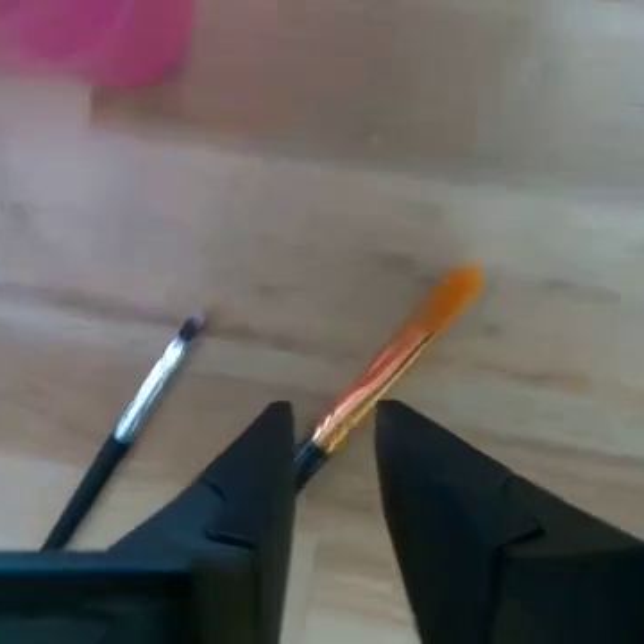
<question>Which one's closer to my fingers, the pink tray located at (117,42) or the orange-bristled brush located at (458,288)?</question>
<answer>orange-bristled brush</answer>
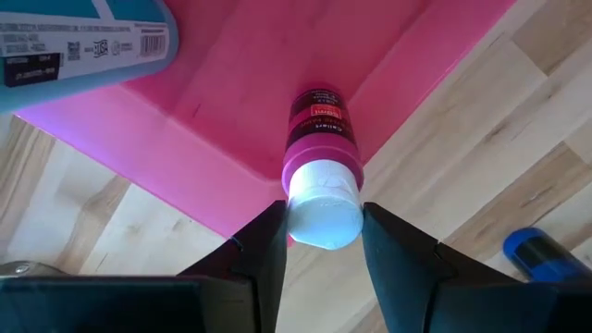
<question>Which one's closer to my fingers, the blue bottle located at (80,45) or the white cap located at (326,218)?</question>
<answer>white cap</answer>
